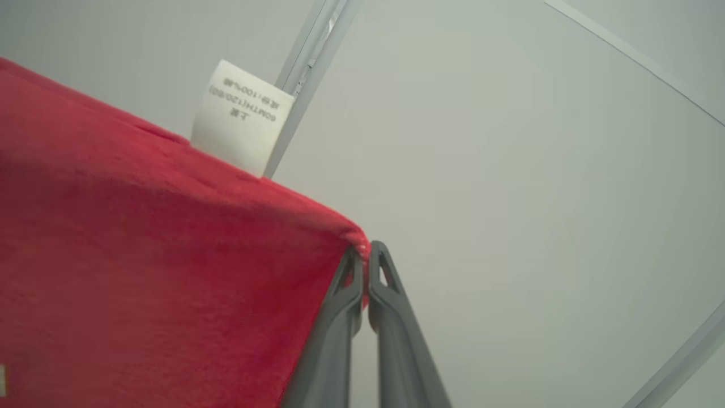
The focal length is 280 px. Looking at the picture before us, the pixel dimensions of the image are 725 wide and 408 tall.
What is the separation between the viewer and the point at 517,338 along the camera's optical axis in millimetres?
538

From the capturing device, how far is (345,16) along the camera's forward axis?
0.50 meters

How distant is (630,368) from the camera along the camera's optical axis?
50.0 centimetres

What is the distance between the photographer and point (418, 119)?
1.739 ft

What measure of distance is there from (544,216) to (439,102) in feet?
0.94

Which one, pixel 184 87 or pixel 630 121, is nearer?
pixel 630 121

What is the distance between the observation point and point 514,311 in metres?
0.53

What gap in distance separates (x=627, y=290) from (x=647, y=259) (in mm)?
66

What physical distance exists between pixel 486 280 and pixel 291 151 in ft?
1.55

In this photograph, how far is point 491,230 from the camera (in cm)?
52.8

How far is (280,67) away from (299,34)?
71 millimetres

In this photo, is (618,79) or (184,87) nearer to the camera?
(618,79)

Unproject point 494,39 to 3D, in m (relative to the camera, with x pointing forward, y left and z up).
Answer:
(0.481, -0.233, 0.330)

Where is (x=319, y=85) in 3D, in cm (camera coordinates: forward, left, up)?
(55.3, 8.6, 28.0)

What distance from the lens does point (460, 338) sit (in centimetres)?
56.0

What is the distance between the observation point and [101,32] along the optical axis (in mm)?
605
